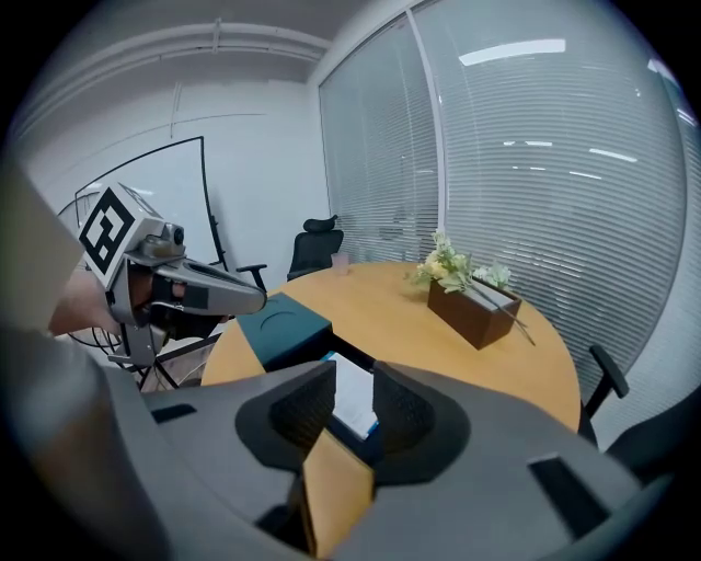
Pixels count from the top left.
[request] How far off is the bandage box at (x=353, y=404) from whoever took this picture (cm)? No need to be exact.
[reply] Approx. 20cm
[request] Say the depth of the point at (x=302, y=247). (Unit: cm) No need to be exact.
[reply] Approx. 143cm
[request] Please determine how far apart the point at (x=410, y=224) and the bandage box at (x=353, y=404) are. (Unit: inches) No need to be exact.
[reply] Approx. 36in
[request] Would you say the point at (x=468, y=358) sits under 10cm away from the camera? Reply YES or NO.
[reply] NO
